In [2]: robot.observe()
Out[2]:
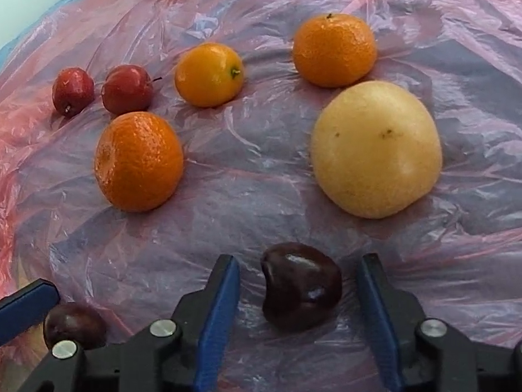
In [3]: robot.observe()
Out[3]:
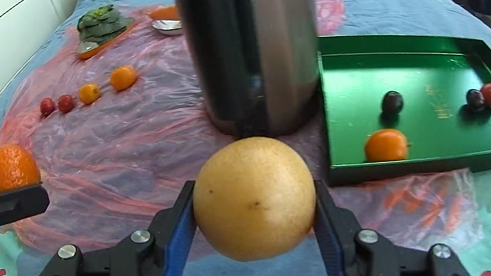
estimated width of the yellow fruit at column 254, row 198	4.8 cm
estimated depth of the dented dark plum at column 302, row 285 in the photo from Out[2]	10.3 cm
